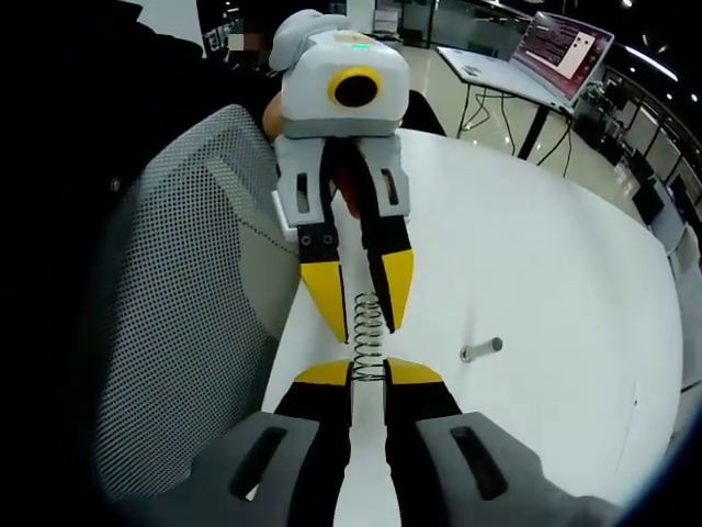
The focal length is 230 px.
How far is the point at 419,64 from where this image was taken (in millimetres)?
2222

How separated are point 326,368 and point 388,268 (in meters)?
0.066

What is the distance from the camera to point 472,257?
25.4cm

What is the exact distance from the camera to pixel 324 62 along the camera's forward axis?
0.079 m

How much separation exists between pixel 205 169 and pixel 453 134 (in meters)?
1.978

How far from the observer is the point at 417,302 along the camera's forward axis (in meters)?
0.229

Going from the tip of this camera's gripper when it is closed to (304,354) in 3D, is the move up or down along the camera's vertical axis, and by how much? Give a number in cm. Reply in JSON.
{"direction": "down", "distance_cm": 2.7}

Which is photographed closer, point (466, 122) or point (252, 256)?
point (252, 256)

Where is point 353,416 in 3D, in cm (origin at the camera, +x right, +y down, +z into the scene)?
(-0.5, 13.9, 17.3)

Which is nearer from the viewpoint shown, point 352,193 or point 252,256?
point 352,193

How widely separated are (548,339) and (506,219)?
178 millimetres

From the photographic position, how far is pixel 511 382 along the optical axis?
178 millimetres

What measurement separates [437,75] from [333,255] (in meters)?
3.247

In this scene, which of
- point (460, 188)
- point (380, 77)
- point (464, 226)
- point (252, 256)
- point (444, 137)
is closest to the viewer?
point (380, 77)

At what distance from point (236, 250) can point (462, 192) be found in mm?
302

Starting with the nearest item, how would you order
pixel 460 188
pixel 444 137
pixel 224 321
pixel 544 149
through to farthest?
pixel 224 321 → pixel 460 188 → pixel 444 137 → pixel 544 149

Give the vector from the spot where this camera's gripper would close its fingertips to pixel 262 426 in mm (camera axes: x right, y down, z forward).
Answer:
(-32, -13, -75)

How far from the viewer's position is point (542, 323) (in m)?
0.208

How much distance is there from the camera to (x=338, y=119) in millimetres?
117

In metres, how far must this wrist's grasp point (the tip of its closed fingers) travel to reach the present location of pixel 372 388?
0.082

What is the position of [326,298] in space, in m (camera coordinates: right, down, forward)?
(-0.018, 0.021, 0.124)

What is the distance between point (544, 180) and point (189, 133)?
0.556 metres

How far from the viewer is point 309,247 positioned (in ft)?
0.408

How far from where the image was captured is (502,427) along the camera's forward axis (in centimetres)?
15.4

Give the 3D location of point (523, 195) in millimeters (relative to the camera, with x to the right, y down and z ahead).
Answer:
(278, -109, 312)

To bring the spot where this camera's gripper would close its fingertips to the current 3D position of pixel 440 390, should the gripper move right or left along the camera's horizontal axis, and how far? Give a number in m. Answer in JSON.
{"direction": "right", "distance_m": 0.026}

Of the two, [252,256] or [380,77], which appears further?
[252,256]
